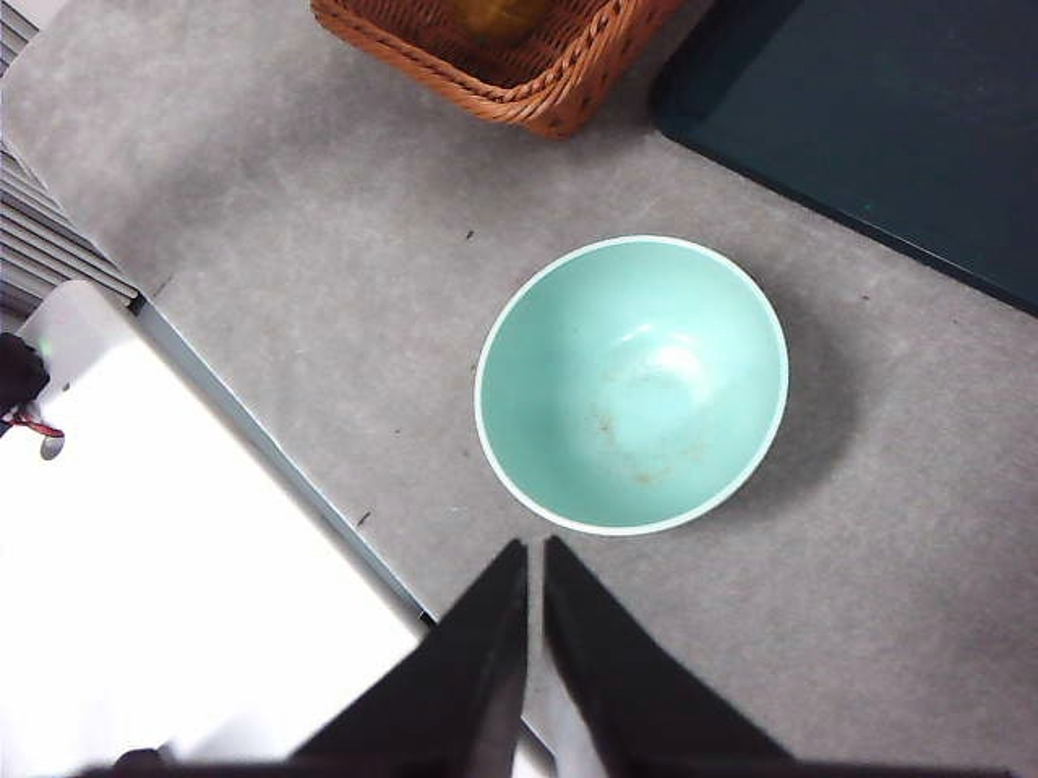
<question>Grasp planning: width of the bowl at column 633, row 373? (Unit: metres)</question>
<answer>Approximately 0.124 m</answer>
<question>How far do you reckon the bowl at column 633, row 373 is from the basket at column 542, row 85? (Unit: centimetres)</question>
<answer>Approximately 13.6 cm</answer>
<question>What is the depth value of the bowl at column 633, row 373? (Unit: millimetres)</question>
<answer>Approximately 335 mm</answer>
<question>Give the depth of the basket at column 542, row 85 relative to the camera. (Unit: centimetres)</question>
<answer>Approximately 32.8 cm</answer>
